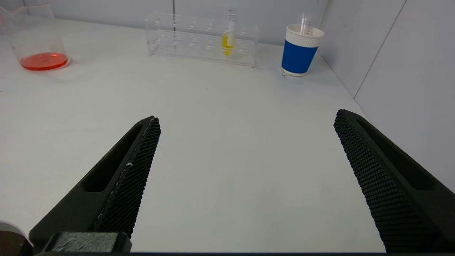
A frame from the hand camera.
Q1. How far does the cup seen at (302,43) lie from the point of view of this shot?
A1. About 46 centimetres from the camera.

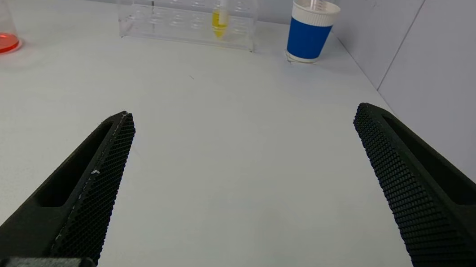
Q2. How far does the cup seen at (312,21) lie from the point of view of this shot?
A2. About 46 centimetres from the camera.

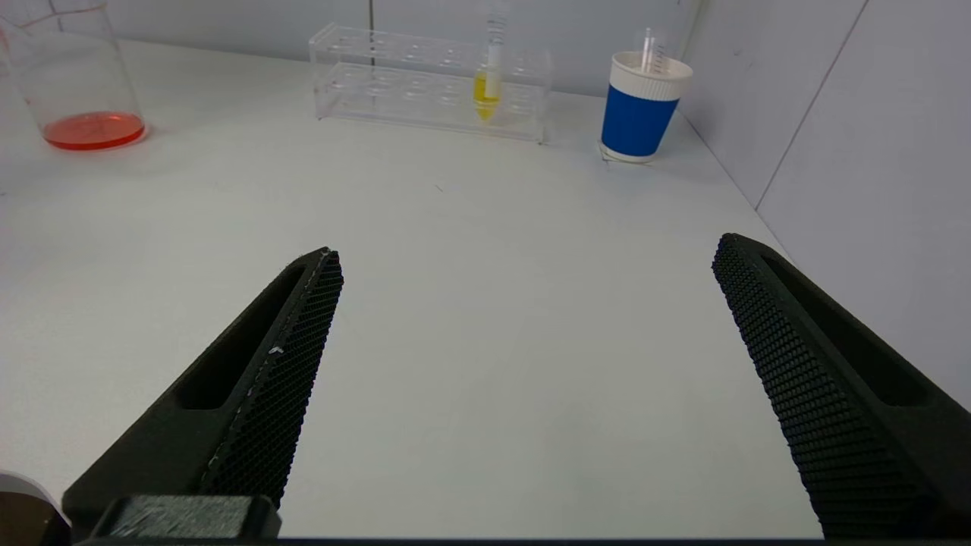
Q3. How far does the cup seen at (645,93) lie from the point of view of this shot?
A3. About 46 centimetres from the camera.

